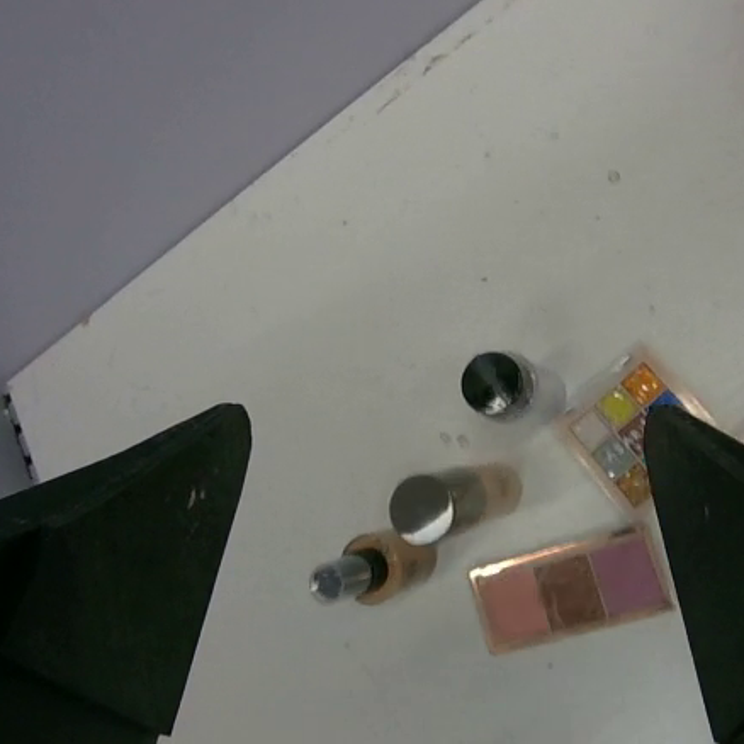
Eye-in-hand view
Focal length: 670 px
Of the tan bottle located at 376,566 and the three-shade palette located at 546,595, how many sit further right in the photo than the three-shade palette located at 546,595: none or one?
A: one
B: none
B

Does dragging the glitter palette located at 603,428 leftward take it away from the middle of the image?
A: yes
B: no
B

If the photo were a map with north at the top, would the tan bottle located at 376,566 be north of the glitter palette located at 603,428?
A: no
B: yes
A

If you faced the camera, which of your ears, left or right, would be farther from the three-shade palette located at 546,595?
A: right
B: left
A

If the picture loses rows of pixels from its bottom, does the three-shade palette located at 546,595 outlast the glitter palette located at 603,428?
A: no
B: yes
A

